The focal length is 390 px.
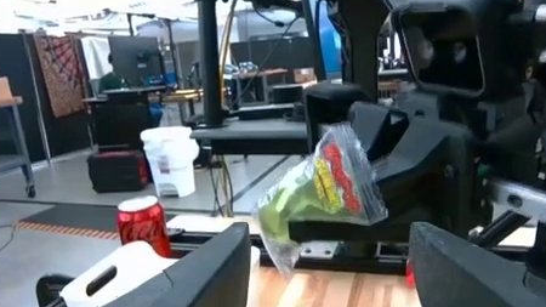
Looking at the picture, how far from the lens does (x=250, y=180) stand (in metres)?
3.72

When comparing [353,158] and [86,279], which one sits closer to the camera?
[353,158]

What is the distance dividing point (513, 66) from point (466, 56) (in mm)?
20

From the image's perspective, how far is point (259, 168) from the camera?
12.949ft

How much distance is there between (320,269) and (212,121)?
586 millimetres

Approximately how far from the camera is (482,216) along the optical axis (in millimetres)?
166

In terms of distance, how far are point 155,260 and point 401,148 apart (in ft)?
1.48

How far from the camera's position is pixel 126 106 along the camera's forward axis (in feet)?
13.19

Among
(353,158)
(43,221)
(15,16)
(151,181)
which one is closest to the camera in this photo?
(353,158)

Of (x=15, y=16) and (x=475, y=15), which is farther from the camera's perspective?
(x=15, y=16)

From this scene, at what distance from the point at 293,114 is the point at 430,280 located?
100.0 centimetres

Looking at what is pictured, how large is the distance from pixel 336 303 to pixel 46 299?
0.40m

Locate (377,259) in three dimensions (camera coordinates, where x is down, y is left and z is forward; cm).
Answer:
(15.3, -15.2, 55.5)

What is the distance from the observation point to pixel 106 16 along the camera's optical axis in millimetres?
4948

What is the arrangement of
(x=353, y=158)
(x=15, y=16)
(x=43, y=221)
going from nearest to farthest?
(x=353, y=158), (x=43, y=221), (x=15, y=16)

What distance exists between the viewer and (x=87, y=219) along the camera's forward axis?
10.782 ft

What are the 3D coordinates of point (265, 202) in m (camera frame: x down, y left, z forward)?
(0.019, 0.003, 0.152)

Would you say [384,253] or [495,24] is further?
[384,253]

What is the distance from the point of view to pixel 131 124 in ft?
13.34

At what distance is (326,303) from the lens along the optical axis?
0.49 m

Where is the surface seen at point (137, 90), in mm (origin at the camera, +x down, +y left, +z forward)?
(-624, 1342, 4019)

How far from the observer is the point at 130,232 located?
552 mm

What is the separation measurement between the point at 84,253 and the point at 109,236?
0.26 meters
